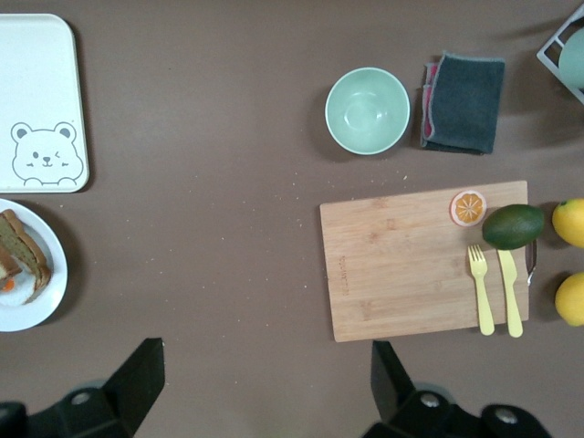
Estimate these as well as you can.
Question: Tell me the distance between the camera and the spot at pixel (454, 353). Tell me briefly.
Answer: About 61.4cm from the camera.

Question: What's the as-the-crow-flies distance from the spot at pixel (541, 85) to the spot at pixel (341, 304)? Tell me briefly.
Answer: Estimated: 46.4cm.

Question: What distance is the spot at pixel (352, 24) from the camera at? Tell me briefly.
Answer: 52.9cm or so.

